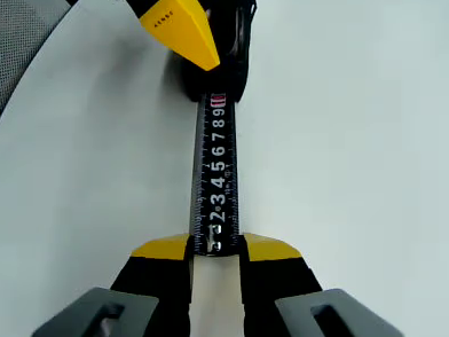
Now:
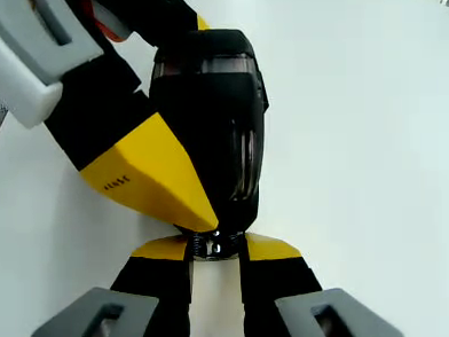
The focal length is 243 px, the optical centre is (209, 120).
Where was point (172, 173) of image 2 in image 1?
[198, 14]
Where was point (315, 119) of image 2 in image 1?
[302, 44]
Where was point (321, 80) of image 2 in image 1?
[310, 22]
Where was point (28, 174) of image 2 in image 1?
[67, 77]
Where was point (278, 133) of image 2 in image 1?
[272, 49]
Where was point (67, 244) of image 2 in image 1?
[97, 120]
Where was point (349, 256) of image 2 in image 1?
[329, 137]
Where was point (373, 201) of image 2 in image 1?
[350, 103]
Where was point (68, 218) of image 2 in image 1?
[101, 101]
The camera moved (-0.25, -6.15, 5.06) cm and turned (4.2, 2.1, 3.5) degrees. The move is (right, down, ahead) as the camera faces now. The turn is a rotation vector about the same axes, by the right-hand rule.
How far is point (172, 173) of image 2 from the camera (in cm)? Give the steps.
In image 1: (198, 14)
Lens distortion: too large to triangulate
Depth ≈ 7.0 cm
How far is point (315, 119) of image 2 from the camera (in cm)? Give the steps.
In image 1: (302, 44)
Lens distortion: too large to triangulate
Depth ≈ 17.2 cm
